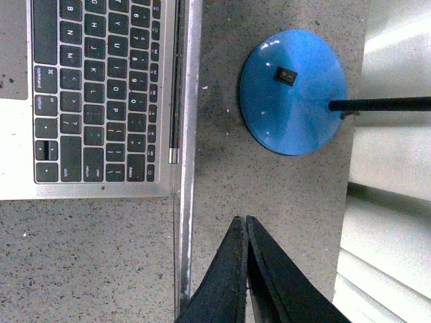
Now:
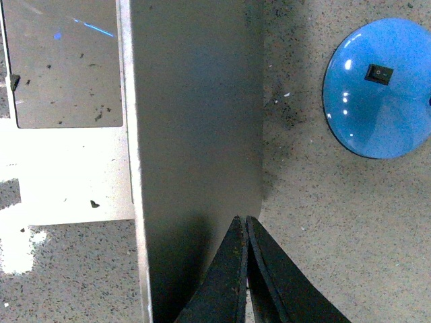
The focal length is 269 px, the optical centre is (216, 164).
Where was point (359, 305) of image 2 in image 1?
hidden
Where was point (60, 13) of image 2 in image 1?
out of view
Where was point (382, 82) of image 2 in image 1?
[289, 83]
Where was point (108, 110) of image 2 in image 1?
[11, 80]
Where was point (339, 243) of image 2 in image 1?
hidden
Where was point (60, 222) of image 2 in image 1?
out of view
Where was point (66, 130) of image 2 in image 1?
out of view
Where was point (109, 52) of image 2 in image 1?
[14, 19]
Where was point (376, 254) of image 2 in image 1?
[285, 244]
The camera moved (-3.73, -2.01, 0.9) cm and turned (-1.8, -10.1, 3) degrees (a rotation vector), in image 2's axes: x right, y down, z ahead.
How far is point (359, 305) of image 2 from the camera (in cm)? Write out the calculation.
Match in image 1: hidden, so can't triangulate
Depth: about 31.8 cm
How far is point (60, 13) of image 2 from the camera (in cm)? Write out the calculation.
Match in image 1: out of view, so can't triangulate
Depth: about 21.6 cm
